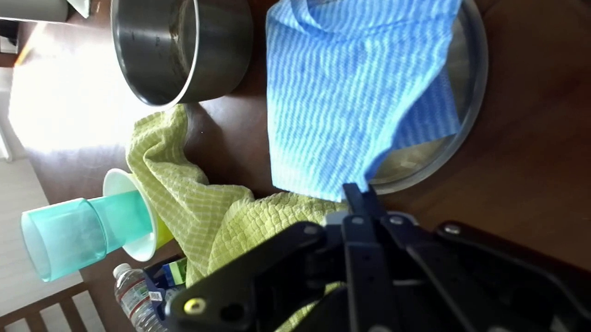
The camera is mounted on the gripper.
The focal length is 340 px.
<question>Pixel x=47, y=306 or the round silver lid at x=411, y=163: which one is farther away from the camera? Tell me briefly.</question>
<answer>Looks like pixel x=47, y=306.</answer>
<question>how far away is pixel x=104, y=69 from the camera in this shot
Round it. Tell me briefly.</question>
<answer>Looks like 58cm.</answer>
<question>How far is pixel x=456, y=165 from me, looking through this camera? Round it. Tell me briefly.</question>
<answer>That's 26cm.</answer>
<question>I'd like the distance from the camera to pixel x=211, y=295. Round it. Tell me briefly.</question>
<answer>Roughly 9cm from the viewpoint.</answer>
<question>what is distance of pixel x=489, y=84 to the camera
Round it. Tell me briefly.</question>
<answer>Approximately 24cm.</answer>
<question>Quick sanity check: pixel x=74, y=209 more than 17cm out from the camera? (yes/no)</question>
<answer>Yes.</answer>
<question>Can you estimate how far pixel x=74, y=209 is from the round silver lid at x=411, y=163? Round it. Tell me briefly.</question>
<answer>Best guess: 40cm.</answer>
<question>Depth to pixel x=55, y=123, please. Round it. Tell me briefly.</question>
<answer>That's 77cm.</answer>
